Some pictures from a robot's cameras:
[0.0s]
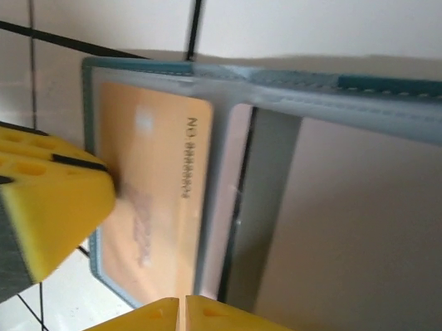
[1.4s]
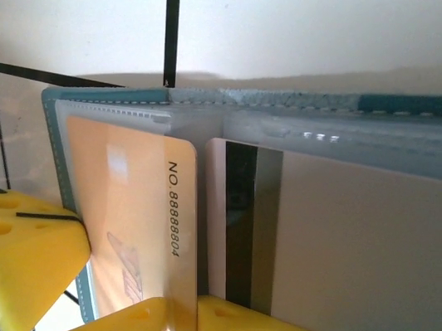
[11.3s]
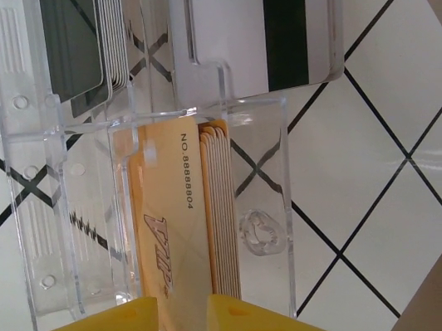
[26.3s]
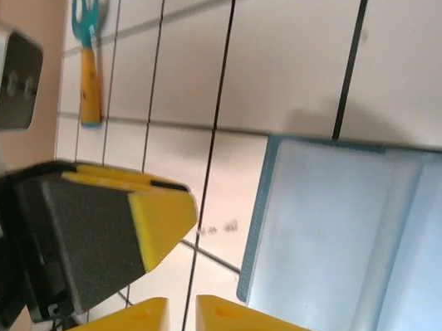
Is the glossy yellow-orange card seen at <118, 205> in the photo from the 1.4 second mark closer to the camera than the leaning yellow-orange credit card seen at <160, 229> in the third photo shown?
Yes.
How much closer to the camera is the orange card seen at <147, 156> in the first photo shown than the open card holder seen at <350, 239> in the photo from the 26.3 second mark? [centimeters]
4.7
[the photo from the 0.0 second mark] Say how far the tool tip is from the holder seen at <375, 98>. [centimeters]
7.2
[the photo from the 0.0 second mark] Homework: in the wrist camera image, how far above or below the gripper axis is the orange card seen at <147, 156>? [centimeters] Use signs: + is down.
-3.2
